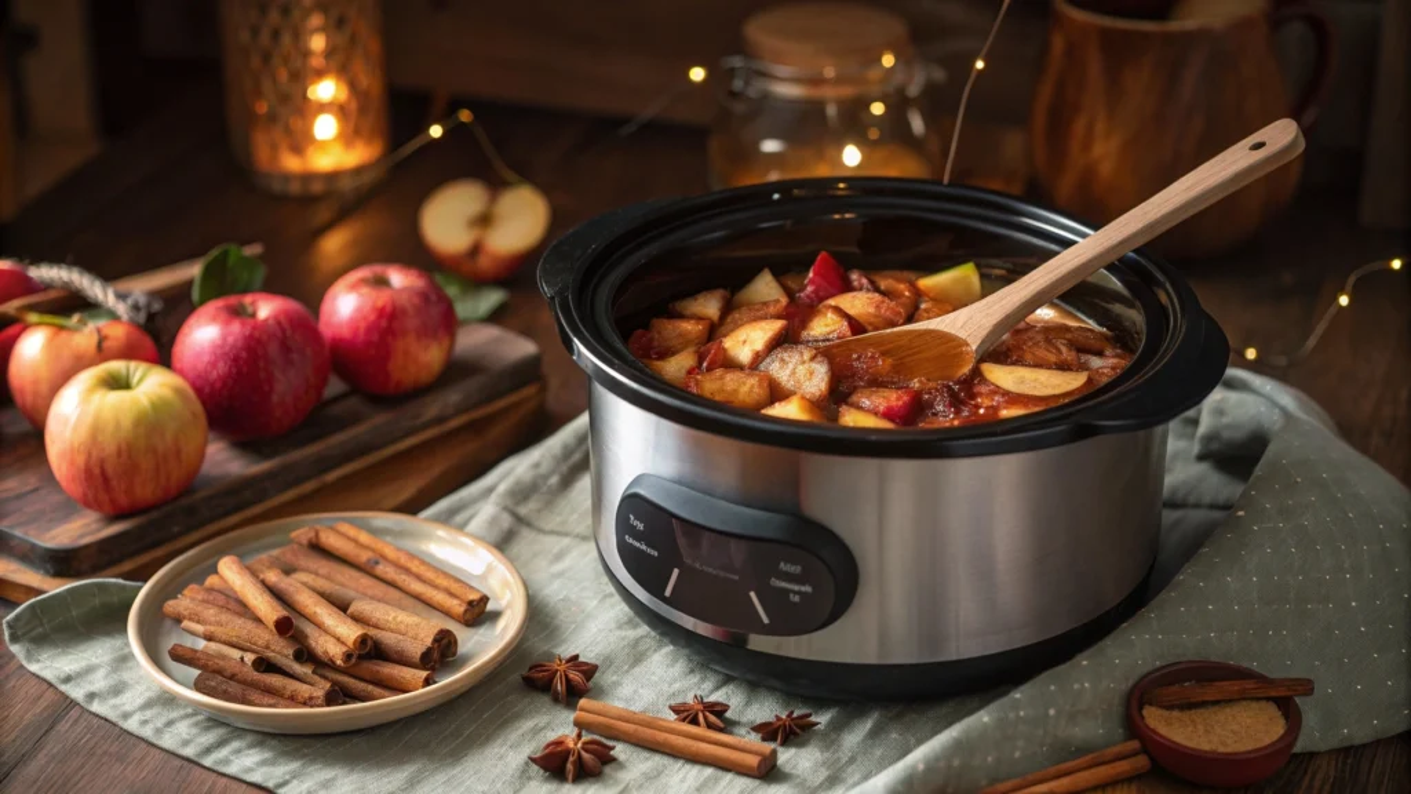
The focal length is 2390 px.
1. Any idea how far the white ceramic plate at pixel column 347, row 717 is from the wooden spoon at pixel column 1063, row 272?
(A) 88 centimetres
(B) 41 centimetres
B
2. Any idea how far the slow cooker at pixel column 856, row 496 is from the cinnamon stick at pixel column 674, row 745?
(A) 3 centimetres
(B) 16 centimetres
(C) 9 centimetres
(D) 5 centimetres
B
3. Measure the width of the slow cooker from the image.
(A) 19 centimetres
(B) 27 centimetres
B
